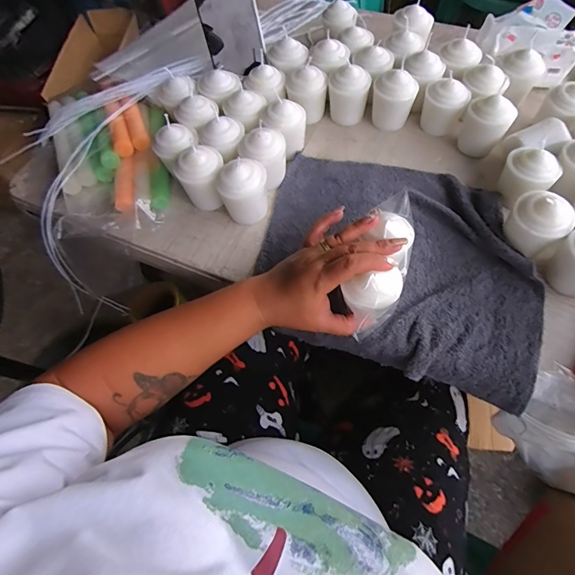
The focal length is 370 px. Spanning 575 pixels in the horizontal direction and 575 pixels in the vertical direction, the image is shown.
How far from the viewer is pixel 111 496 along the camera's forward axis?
0.233m

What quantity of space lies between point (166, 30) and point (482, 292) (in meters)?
0.603

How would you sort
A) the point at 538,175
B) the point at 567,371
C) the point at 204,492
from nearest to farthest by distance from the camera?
the point at 204,492 < the point at 567,371 < the point at 538,175

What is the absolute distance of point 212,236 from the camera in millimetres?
457

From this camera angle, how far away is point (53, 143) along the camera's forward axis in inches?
21.51

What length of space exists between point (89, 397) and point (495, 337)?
385mm

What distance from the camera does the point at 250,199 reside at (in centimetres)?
41.3

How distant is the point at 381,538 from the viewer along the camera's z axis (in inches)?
9.75

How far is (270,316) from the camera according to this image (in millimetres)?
378

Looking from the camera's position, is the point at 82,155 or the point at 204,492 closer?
the point at 204,492

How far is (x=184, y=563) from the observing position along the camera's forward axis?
0.211 meters

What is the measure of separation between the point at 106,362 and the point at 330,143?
0.390 meters

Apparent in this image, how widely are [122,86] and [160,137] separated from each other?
135 millimetres

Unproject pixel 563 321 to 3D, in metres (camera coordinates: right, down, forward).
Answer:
(0.286, 0.034, 0.379)

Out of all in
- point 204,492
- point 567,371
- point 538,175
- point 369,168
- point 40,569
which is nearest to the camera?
point 40,569

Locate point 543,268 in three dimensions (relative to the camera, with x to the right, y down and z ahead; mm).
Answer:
(282, -23, 399)

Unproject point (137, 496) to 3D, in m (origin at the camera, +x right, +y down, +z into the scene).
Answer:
(-0.088, 0.122, 0.233)

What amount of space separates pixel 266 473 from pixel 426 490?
0.258 metres

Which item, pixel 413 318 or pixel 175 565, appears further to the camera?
pixel 413 318

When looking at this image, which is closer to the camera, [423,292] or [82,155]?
[423,292]

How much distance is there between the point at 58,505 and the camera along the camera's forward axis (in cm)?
22.8

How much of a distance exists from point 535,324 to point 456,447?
0.668ft

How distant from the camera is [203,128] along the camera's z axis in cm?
46.4
